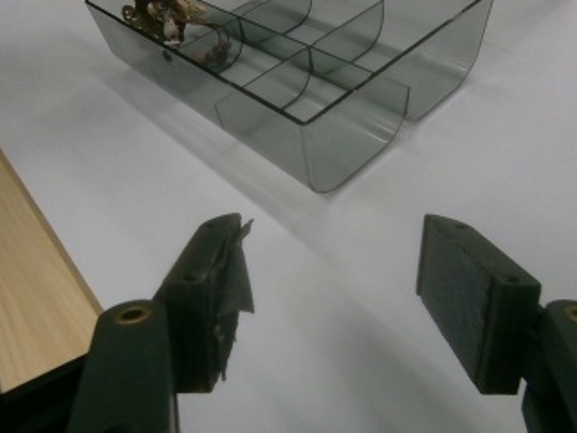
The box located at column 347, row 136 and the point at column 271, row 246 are 53 mm apart.
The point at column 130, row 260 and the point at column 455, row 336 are 131 mm apart.
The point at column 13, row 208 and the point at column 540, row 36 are 318 mm apart.
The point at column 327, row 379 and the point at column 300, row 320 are 22 mm apart.
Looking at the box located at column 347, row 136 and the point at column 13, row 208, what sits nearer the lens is the box located at column 347, row 136.
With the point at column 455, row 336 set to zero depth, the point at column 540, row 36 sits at 142 mm.
